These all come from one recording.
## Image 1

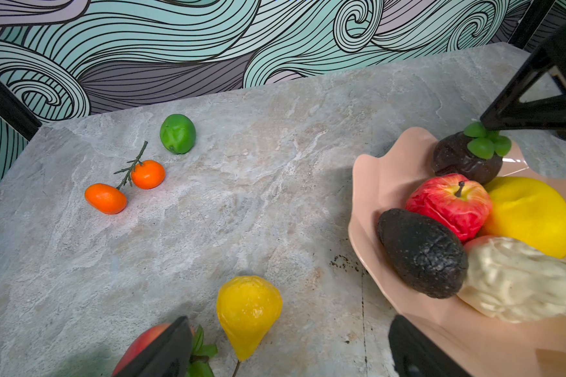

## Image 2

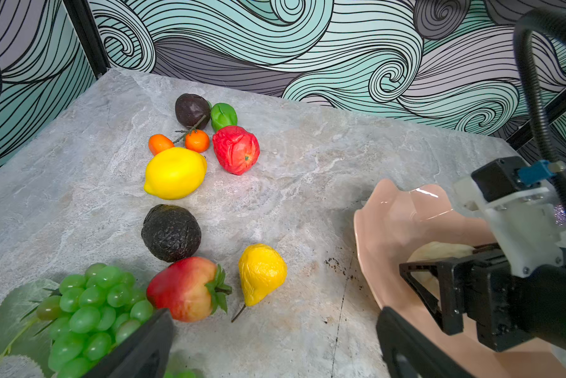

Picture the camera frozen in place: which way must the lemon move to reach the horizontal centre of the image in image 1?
left
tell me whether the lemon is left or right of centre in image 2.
left
